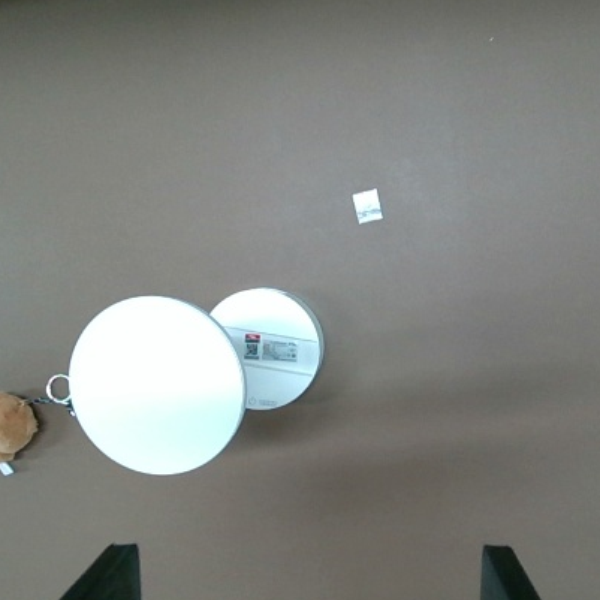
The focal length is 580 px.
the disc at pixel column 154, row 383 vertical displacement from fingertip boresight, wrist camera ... 0.016 metres up
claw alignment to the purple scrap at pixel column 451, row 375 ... not in the image
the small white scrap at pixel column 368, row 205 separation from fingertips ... 0.449 metres
